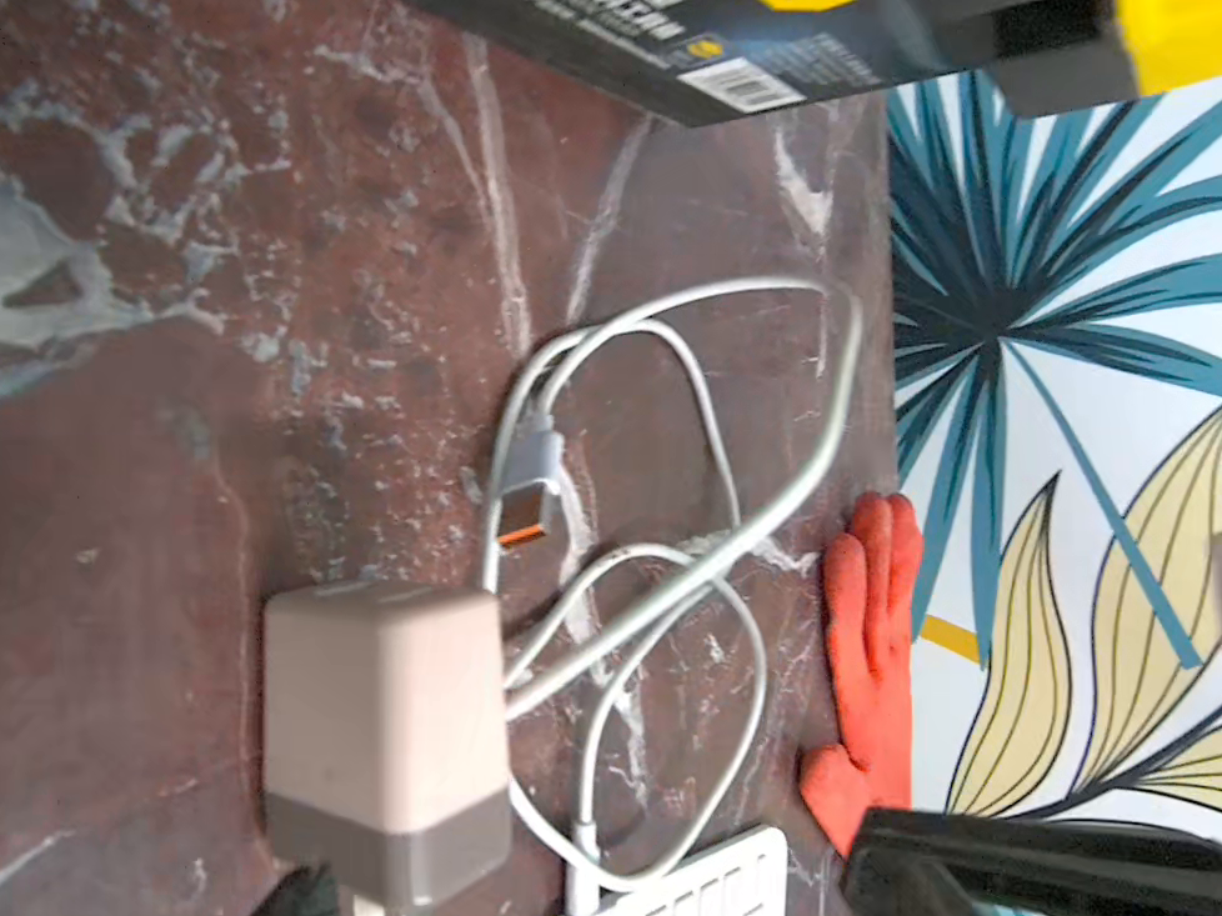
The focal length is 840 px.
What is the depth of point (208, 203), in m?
0.15
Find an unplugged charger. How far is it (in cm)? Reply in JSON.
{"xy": [381, 726], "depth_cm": 13.2}
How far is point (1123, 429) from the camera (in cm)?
47.2
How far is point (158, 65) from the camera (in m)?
0.14
